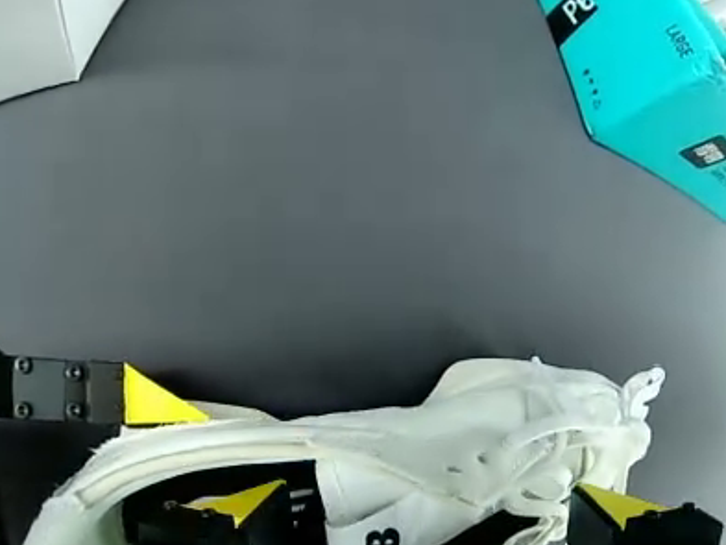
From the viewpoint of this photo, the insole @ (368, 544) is 3.6 inches away.
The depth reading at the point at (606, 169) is 11.9 inches.
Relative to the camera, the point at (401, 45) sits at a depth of 10.2 inches.
